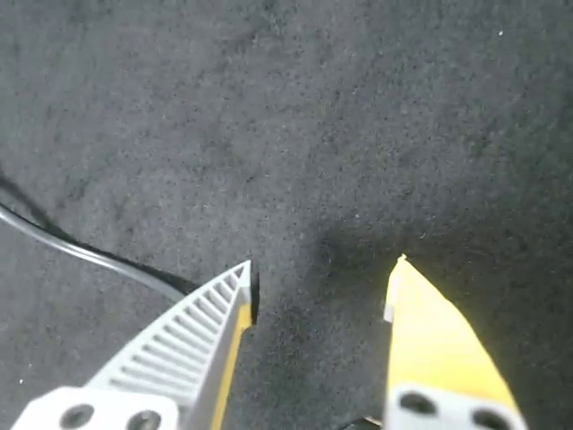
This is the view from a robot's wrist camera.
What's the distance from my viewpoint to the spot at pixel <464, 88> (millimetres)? 139 mm, roughly.
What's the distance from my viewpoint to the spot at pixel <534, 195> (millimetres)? 139 mm, roughly.
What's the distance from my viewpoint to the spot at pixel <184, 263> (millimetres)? 164 mm, roughly.
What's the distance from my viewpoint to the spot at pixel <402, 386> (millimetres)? 77 mm, roughly.
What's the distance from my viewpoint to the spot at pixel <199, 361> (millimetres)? 87 mm, roughly.
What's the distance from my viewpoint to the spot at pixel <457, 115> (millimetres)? 140 mm, roughly.
